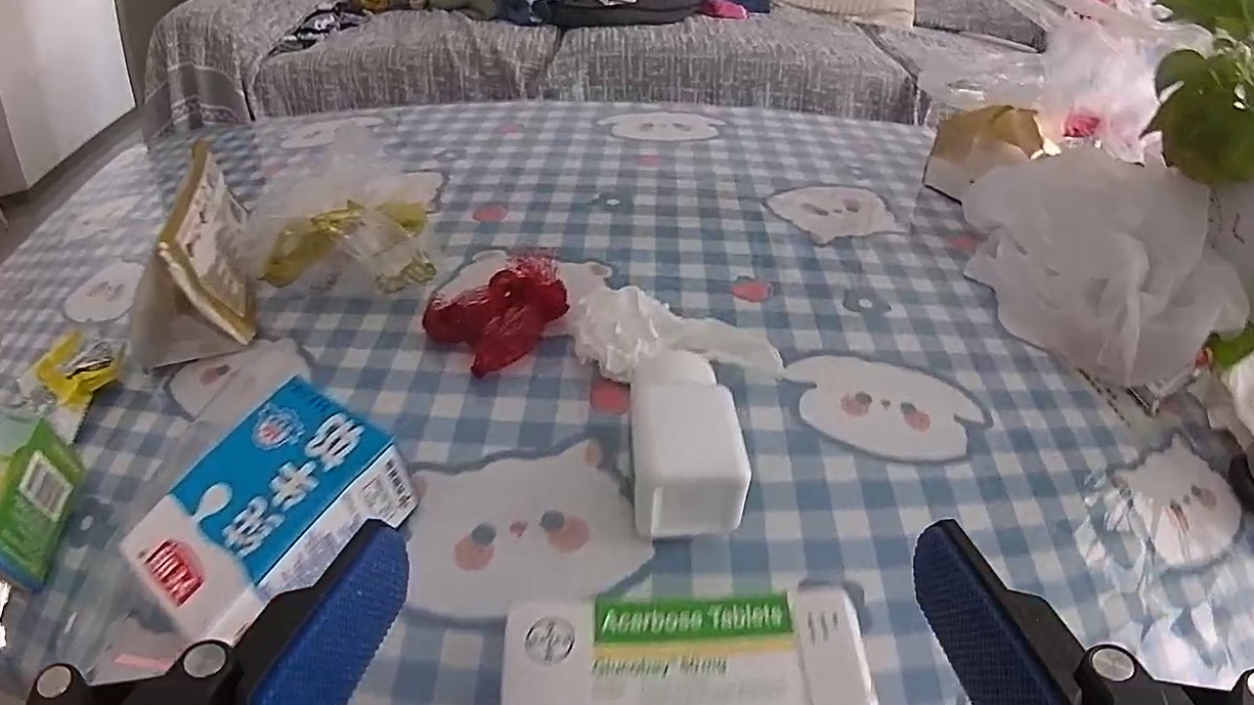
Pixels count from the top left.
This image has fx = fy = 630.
Is more or less of the blue-and-white milk carton at column 273, row 497 found on the photo's left half than on its right half? -> more
If the hand sits mid-frame, which side of it, right or left, has more room to spare because of the blue-and-white milk carton at column 273, row 497? -> right
In pixel coordinates with the origin at the top-left and y increasing downward, which has the smaller y value: the white plastic bottle at column 688, row 456 or the crumpled red wrapper? -> the crumpled red wrapper
